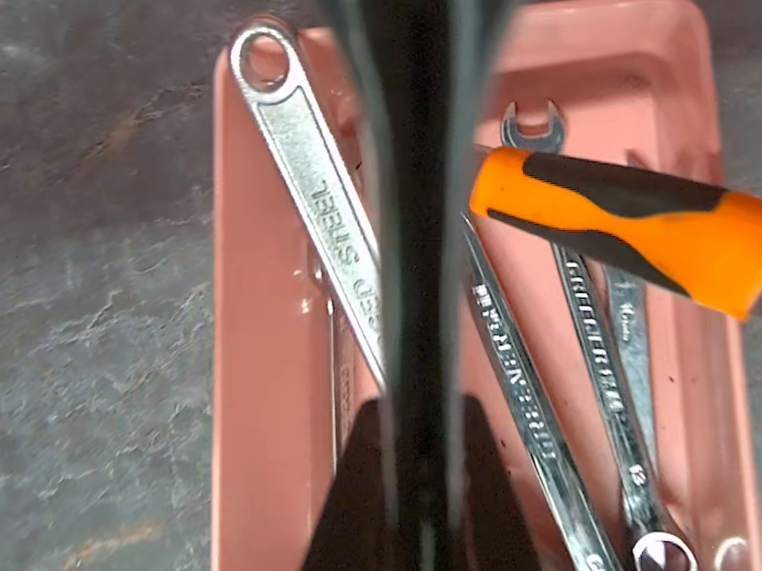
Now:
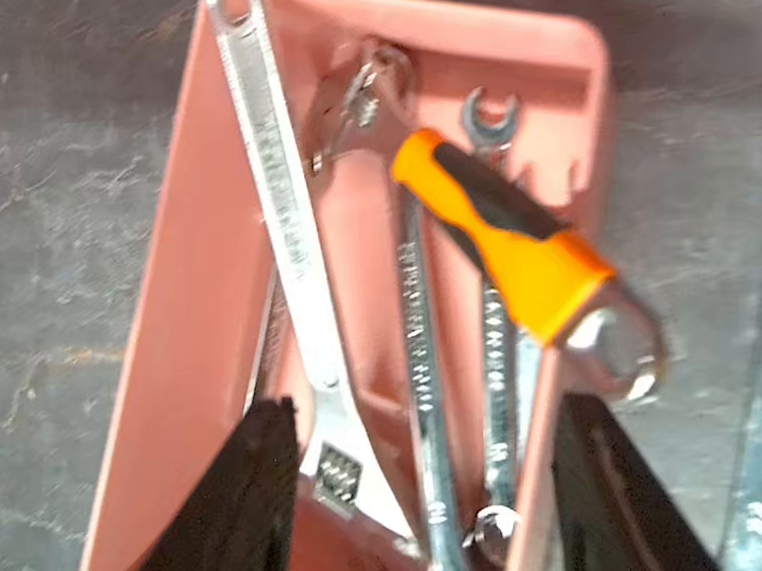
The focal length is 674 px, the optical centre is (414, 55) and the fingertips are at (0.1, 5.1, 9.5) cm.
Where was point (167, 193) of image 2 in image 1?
[216, 306]
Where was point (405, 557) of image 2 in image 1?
out of view
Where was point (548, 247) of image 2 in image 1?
[720, 214]
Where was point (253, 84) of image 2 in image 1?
[298, 151]
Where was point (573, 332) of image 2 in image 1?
out of view
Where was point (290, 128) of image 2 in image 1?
[350, 187]
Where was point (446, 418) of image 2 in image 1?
[572, 460]
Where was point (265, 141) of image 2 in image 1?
[323, 211]
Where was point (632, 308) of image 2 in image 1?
out of view
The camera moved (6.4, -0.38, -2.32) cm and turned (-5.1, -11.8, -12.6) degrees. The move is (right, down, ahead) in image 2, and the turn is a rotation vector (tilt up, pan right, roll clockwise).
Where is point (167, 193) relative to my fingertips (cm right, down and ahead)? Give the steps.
Match in image 1: (216, 306)
Lens distortion: small
With the camera's turn undone = (216, 306) rotated by (5.1, 11.8, 12.6) degrees = (323, 200)
Parallax in x = 323 - 167 = 156 px
Pixels from centre = 323 - 414 = -91 px
Depth = (focal length * move right - pixels from centre * move ahead) / parallax = (674 * 6.4 - (-91) * (-2.32)) / 156 = (4313.6 - 211.12) / 156 = 4102.48 / 156 = 26.3 cm
Right of the camera ~ -9.6 cm
Down from the camera ~ 5.0 cm
From the fingertips = (right, down, depth) - fingertips = (-9.6, 5.0, 26.3) - (0.1, 5.1, 9.5) = (-9.7, -0.1, 16.8) cm
Between the fingers? no
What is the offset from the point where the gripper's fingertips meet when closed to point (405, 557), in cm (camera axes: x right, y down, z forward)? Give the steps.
Match in image 1: out of view, so can't triangulate
Depth by eye ~ 25.8 cm
Right of the camera ~ -0.3 cm
Down from the camera ~ 18.0 cm
From the fingertips = (right, down, depth) - fingertips = (-0.3, 18.0, 25.8) - (0.1, 5.1, 9.5) = (-0.4, 12.9, 16.3) cm
Between the fingers? no
